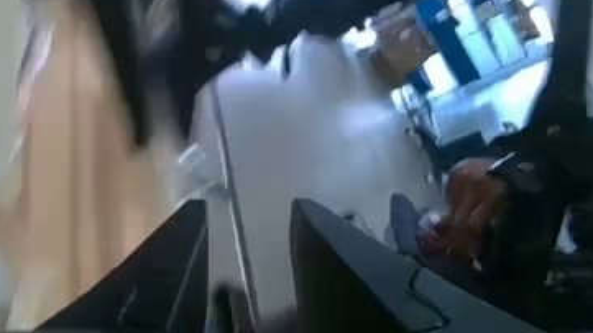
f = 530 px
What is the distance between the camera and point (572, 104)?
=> 0.6 meters
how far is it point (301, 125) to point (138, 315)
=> 3.3 meters
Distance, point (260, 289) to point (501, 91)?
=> 3.2 meters
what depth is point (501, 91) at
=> 4.6 meters
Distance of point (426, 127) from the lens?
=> 4.8 meters
